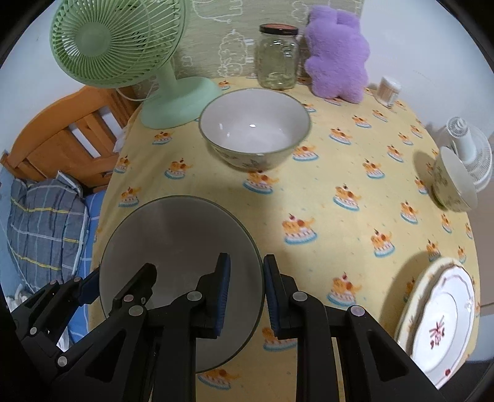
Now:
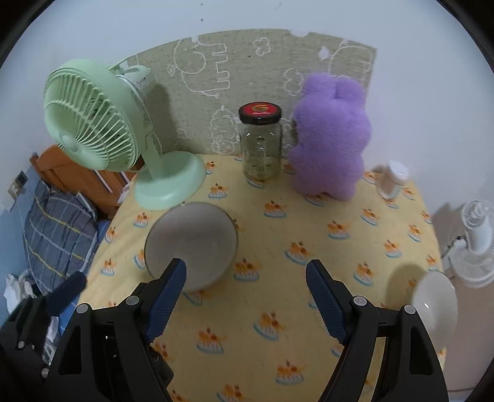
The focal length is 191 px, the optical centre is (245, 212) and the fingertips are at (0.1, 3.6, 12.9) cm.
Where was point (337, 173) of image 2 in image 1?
[351, 75]
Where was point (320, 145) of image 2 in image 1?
[335, 53]
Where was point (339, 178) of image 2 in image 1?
[353, 80]
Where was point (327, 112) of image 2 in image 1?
[336, 30]
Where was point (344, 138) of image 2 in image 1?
[353, 49]
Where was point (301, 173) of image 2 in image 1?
[320, 77]
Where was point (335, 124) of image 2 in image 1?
[345, 39]
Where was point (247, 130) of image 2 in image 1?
[271, 39]
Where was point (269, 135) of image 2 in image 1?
[291, 45]
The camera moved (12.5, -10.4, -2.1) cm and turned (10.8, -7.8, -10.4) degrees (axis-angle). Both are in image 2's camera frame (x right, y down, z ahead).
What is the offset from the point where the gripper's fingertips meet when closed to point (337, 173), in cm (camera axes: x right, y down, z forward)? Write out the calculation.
Same point in image 1: (351, 75)
Lens distortion: too large to triangulate
Depth ≈ 28.0 cm
Right of the camera ≈ 14.9 cm
Down from the camera ≈ -6.3 cm
Offset = (right, down, depth) - fingertips = (14.9, -6.3, 28.0) - (0.1, 3.6, 12.9) = (14.8, -9.9, 15.1) cm
Between the fingers? no
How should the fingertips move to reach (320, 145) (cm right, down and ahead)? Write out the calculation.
Same point in image 1: (335, 53)
Lens distortion: too large to triangulate
Depth ≈ 27.2 cm
Right of the camera ≈ 11.9 cm
Down from the camera ≈ -10.5 cm
Offset = (right, down, depth) - fingertips = (11.9, -10.5, 27.2) - (0.1, 3.6, 12.9) = (11.8, -14.1, 14.3) cm
Between the fingers? no
